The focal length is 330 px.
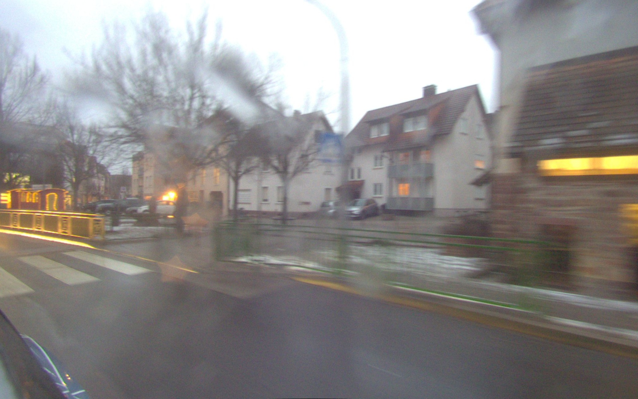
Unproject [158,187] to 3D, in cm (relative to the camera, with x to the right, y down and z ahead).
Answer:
(-2266, -154, 4829)

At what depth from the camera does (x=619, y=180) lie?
6.32 m

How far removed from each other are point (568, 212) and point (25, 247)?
15315 millimetres

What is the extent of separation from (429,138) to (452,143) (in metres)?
1.90

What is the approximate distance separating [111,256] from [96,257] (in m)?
0.36

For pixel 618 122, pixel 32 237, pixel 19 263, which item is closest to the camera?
pixel 618 122

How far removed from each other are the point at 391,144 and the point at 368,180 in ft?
15.7

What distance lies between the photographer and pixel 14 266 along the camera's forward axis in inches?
299

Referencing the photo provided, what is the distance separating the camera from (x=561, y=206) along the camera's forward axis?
6892 mm

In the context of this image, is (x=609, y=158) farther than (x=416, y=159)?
No

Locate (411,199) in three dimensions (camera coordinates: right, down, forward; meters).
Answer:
(8.12, 0.07, 27.71)

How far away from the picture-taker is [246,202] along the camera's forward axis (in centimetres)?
3413

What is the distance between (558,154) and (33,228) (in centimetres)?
2004

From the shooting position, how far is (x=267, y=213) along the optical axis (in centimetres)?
3175

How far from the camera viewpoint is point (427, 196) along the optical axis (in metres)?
28.0

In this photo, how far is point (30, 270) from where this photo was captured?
283 inches

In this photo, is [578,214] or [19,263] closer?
[578,214]

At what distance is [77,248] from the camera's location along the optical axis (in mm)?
10411

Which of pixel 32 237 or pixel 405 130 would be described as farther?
pixel 405 130

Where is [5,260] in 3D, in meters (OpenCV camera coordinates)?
(-7.82, 1.54, 8.41)

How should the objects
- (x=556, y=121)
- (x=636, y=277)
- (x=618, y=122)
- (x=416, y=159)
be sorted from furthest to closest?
(x=416, y=159), (x=556, y=121), (x=618, y=122), (x=636, y=277)

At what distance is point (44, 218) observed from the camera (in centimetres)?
1433

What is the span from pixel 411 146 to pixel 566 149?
68.9ft
